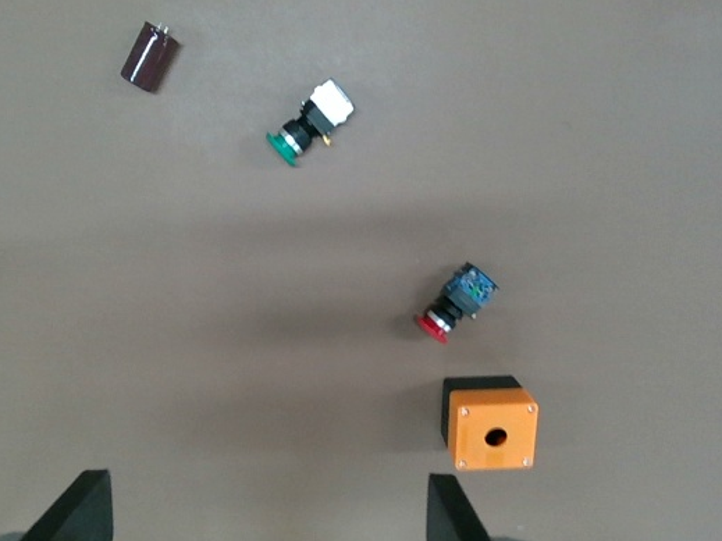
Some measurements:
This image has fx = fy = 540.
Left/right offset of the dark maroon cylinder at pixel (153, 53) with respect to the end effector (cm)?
left: 12.0 cm

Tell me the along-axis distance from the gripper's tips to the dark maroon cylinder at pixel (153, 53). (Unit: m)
~0.326 m

